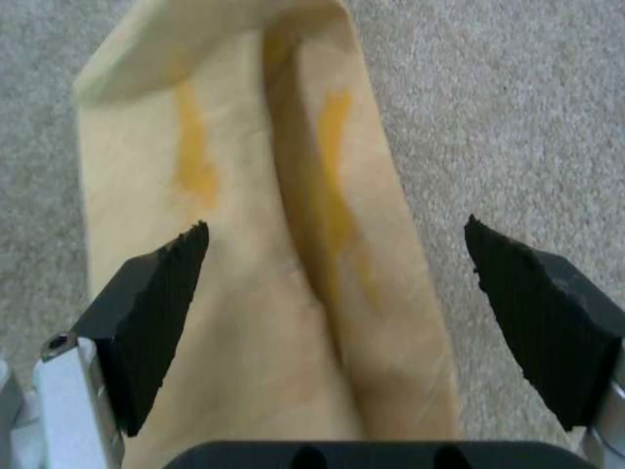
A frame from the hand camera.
What is the distance between pixel (265, 198) and pixel (403, 132), measured point to point?
A. 10cm
B. 20cm
C. 4cm
D. 2cm
Answer: A
From where the camera is, is pixel (179, 107) the more distant one compared to pixel (532, 300)?
A. No
B. Yes
Answer: B
the depth at pixel (425, 139)?
A. 37cm
B. 68cm
C. 11cm
D. 20cm
Answer: D
How far off is pixel (371, 45) from whoever took this picture?
A. 11cm
B. 22cm
C. 15cm
D. 31cm
Answer: B
Can you measure pixel (179, 107) to pixel (475, 95)?
A. 19cm
B. 40cm
C. 28cm
Answer: A
Give me the range from the camera to pixel (265, 198).
A. 17cm
B. 11cm
C. 7cm
D. 5cm
Answer: A
